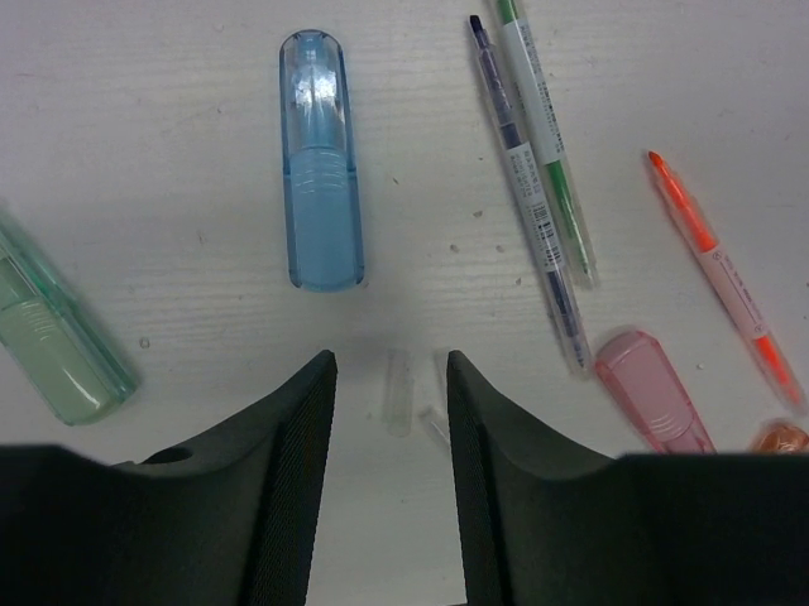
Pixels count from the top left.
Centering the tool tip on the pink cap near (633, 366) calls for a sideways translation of four inches to the right.
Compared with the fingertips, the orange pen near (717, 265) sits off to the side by five inches to the right.
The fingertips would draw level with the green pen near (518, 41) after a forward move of four inches.
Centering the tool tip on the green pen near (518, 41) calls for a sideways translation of two inches to the right.
